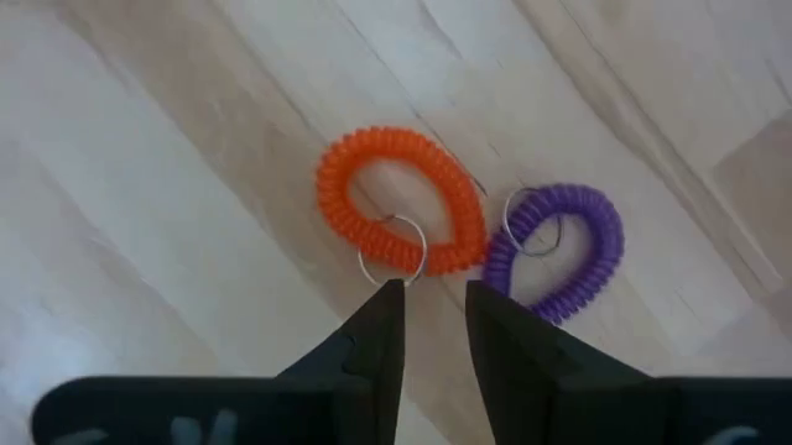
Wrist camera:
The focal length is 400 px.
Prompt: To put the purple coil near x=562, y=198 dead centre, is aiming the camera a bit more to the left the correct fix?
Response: no

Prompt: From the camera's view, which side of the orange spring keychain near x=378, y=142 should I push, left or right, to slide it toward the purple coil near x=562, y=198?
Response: left

